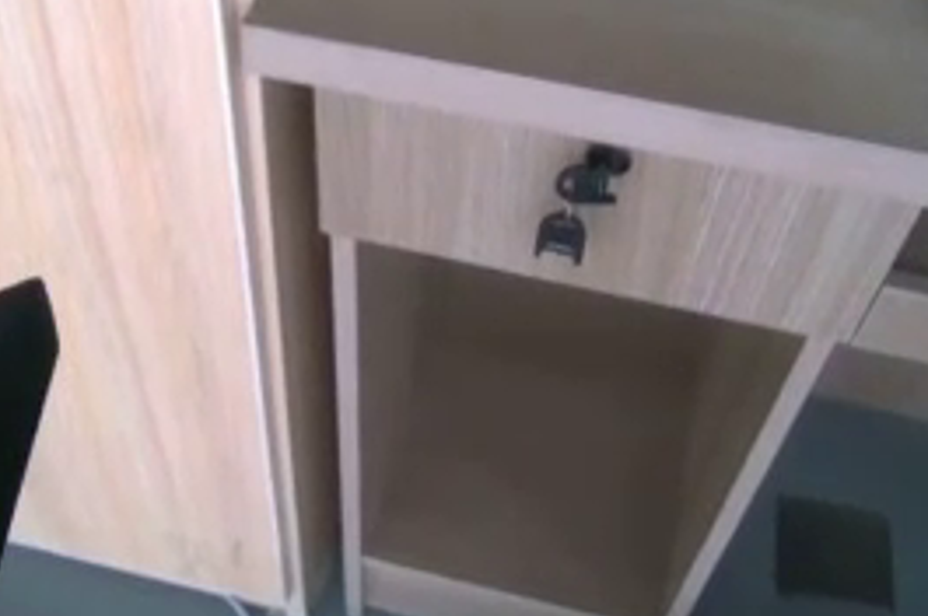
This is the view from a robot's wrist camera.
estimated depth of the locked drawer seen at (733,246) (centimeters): 58.4
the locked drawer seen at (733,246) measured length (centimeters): 29.3
